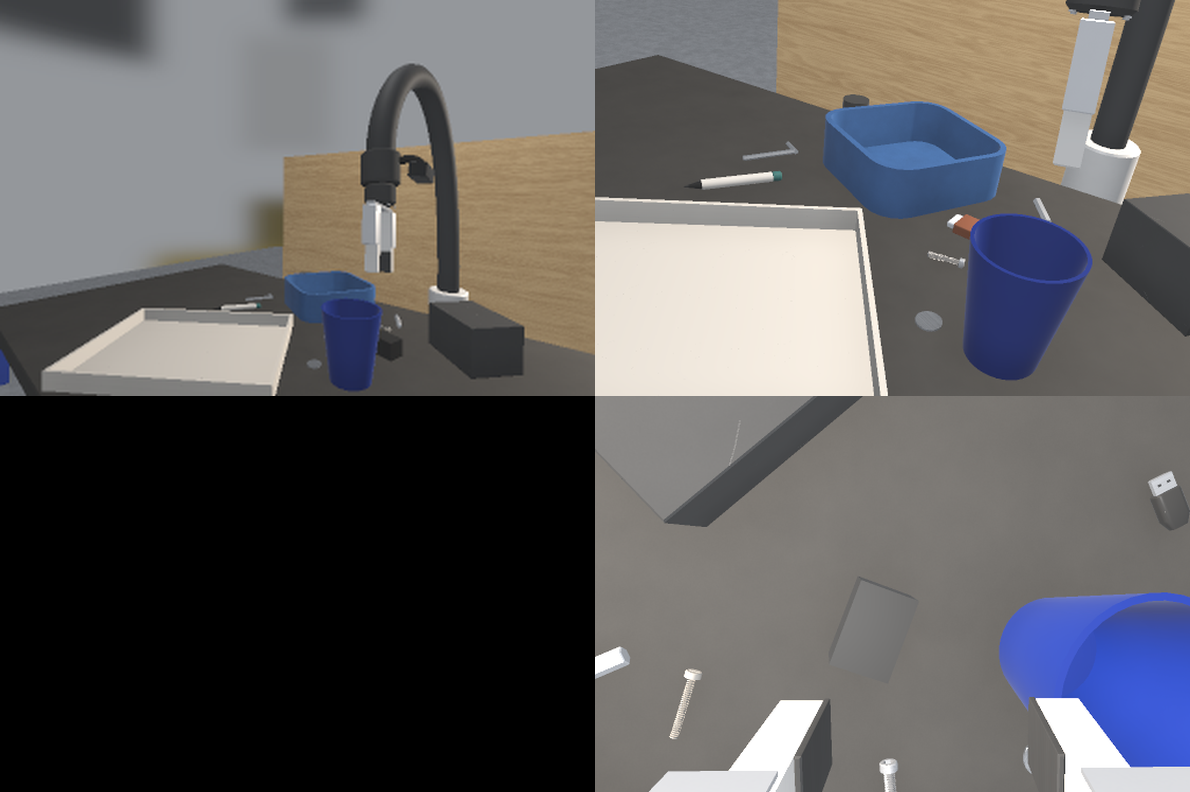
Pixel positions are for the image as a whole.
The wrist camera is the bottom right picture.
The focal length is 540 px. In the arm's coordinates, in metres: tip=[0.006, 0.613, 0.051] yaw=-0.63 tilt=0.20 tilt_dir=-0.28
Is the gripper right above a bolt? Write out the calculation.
Bolt: pixel (890, 787)
Going straight down, the gripper lands at: (888, 654)
Offset right in the image ~ 0.003 m
Offset up in the image ~ -0.074 m
Image right, in the arm's axes = (cos(yaw), sin(yaw)) = (cos(-0.63), sin(-0.63)) = (0.808, -0.589)
Image up, in the arm's axes = (-sin(yaw), cos(yaw)) = (0.589, 0.808)
Move = offset right * image right + offset up * image up = 0.003 * (0.808, -0.589) + (-0.074) * (0.589, 0.808) = (-0.041, -0.062) m
New position = tip + move = (0.006, 0.613) + (-0.041, -0.062) = (-0.035, 0.551) m
Length of the move = sqrt((-0.041)**2 + (-0.062)**2) = 0.074 m
Lined up (within 0.02 m)? 0.074 >= 0.02, so no
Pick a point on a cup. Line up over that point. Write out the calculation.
Cup: pixel (1138, 674)
Going straight down, the gripper lands at: (888, 654)
Offset right in the image ~ 0.123 m
Offset up in the image ~ -0.014 m
Image right, in the arm's axes = (cos(yaw), sin(yaw)) = (cos(-0.63), sin(-0.63)) = (0.808, -0.589)
Image up, in the arm's axes = (-sin(yaw), cos(yaw)) = (0.589, 0.808)
Move = offset right * image right + offset up * image up = 0.123 * (0.808, -0.589) + (-0.014) * (0.589, 0.808) = (0.091, -0.084) m
New position = tip + move = (0.006, 0.613) + (0.091, -0.084) = (0.097, 0.529) m
Length of the move = sqrt(0.091**2 + (-0.084)**2) = 0.124 m
Lined up before the move (within 0.02 m)? 0.124 >= 0.02, so no
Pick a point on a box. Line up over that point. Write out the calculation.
Box: pixel (723, 398)
Going straight down, the gripper lands at: (888, 654)
Offset right in the image ~ -0.062 m
Offset up in the image ~ 0.103 m
Image right, in the arm's axes = (cos(yaw), sin(yaw)) = (cos(-0.63), sin(-0.63)) = (0.808, -0.589)
Image up, in the arm's axes = (-sin(yaw), cos(yaw)) = (0.589, 0.808)
Move = offset right * image right + offset up * image up = -0.062 * (0.808, -0.589) + 0.103 * (0.589, 0.808) = (0.011, 0.120) m
New position = tip + move = (0.006, 0.613) + (0.011, 0.120) = (0.017, 0.733) m
Length of the move = sqrt(0.011**2 + 0.120**2) = 0.121 m
Lined up before the move (within 0.02 m)? 0.121 >= 0.02, so no
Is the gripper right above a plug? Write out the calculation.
Plug: pixel (1169, 501)
Going straight down, the gripper lands at: (888, 654)
Offset right in the image ~ 0.158 m
Offset up in the image ~ 0.073 m
Image right, in the arm's axes = (cos(yaw), sin(yaw)) = (cos(-0.63), sin(-0.63)) = (0.808, -0.589)
Image up, in the arm's axes = (-sin(yaw), cos(yaw)) = (0.589, 0.808)
Move = offset right * image right + offset up * image up = 0.158 * (0.808, -0.589) + 0.073 * (0.589, 0.808) = (0.171, -0.034) m
New position = tip + move = (0.006, 0.613) + (0.171, -0.034) = (0.177, 0.579) m
Length of the move = sqrt(0.171**2 + (-0.034)**2) = 0.174 m
Lined up (within 0.02 m)? 0.174 >= 0.02, so no
